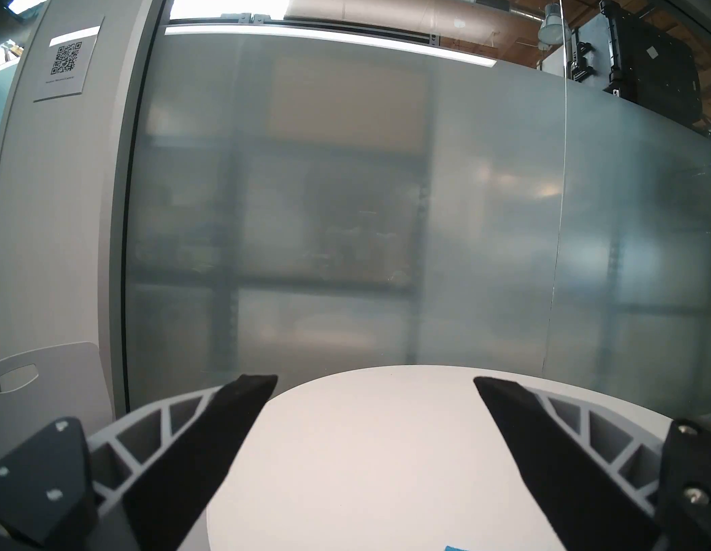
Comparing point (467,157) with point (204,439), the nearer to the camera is point (204,439).
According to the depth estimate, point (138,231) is 955 mm from the camera.
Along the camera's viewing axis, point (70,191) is 865 mm out.
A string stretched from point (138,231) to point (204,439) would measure 1087 mm.
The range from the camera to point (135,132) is 937 mm.
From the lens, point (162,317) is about 979 mm away.
